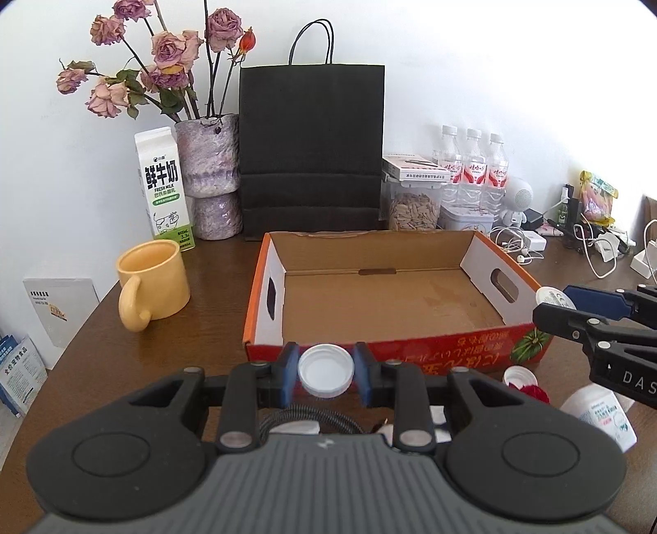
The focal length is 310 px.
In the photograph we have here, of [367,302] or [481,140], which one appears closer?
[367,302]

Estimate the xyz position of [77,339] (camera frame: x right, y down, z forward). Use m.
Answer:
(-0.345, 0.089, 0.313)

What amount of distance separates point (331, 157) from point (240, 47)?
0.813 feet

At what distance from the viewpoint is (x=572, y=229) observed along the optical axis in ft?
2.050

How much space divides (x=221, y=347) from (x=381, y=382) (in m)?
0.271

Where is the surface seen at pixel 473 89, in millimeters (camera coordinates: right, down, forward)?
(323, -408, 528)

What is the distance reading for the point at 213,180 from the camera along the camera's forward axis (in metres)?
0.505

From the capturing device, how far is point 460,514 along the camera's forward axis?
1.43 inches

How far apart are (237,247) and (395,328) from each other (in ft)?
1.084

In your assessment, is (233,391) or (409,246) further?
(409,246)

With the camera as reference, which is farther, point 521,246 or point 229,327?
point 521,246

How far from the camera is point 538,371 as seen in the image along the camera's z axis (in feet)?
0.913

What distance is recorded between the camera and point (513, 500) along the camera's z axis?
0.035 metres

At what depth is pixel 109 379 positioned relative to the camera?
26.6 centimetres

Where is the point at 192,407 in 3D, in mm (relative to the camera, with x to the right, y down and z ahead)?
(-38, 37, 75)

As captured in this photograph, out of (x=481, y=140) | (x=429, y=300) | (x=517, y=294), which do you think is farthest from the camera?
(x=481, y=140)

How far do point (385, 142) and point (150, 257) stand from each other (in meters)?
0.497

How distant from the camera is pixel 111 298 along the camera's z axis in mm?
397

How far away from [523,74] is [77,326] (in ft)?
5.037

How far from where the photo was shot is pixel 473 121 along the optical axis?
1.853 ft

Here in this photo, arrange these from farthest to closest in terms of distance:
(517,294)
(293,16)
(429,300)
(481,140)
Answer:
(481,140), (293,16), (429,300), (517,294)

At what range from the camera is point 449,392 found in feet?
0.290

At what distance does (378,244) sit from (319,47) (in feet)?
1.353
